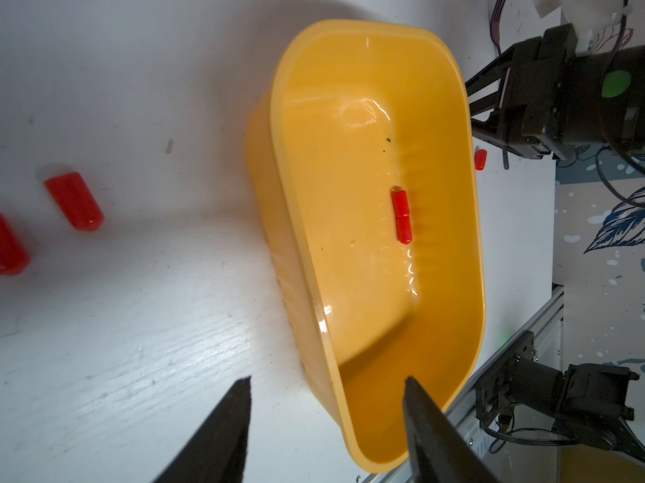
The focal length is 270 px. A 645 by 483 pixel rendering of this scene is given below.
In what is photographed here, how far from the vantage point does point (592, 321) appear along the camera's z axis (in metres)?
0.582

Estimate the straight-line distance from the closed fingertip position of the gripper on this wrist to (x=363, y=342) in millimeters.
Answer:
143

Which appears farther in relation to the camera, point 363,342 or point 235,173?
point 363,342

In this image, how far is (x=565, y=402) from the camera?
352mm

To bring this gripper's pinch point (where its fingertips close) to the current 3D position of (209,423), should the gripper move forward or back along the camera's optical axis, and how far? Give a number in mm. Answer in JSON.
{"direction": "back", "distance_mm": 22}

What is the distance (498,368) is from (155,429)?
43.7cm

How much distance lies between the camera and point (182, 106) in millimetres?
144

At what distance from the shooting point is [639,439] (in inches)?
11.60

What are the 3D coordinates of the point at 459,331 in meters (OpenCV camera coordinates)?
(0.119, 0.072, 0.233)

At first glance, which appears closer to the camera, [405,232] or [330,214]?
[330,214]

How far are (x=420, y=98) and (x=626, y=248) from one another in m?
0.618

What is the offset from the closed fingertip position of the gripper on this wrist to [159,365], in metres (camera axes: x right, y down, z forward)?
(-0.090, 0.014, 0.053)

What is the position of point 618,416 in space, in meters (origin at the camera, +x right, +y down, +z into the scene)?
(0.337, 0.187, 0.303)

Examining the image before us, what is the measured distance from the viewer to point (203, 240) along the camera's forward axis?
0.514 ft

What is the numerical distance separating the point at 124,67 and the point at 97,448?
174mm

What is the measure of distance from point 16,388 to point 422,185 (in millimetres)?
267

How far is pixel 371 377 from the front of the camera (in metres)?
0.223

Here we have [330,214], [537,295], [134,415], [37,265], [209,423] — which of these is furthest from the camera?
[537,295]

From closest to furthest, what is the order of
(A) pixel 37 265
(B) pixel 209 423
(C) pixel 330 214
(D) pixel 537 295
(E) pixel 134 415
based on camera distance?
1. (B) pixel 209 423
2. (A) pixel 37 265
3. (E) pixel 134 415
4. (C) pixel 330 214
5. (D) pixel 537 295

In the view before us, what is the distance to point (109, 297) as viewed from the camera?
134mm

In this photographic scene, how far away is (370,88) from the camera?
20.7cm

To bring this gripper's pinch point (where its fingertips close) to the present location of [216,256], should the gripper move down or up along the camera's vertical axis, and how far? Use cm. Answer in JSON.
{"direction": "up", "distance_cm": 4.1}

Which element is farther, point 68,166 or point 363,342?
point 363,342

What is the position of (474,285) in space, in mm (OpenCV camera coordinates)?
(125, 34, 221)

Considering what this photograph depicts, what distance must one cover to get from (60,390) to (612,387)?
52.6cm

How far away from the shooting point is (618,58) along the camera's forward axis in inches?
6.20

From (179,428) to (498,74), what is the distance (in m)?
0.308
